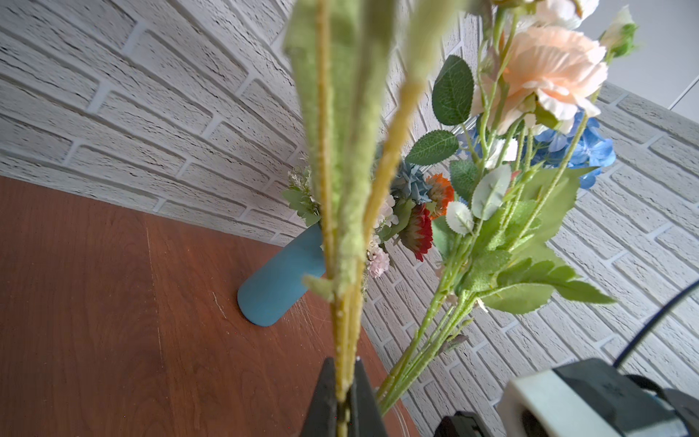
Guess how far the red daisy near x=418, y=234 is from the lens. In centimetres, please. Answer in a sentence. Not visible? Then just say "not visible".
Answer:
The camera's distance to the red daisy near x=418, y=234 comes out to 41.5 cm.
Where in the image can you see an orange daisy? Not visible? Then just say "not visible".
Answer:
x=441, y=191
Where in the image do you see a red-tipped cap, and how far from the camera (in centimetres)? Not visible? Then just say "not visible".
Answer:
not visible
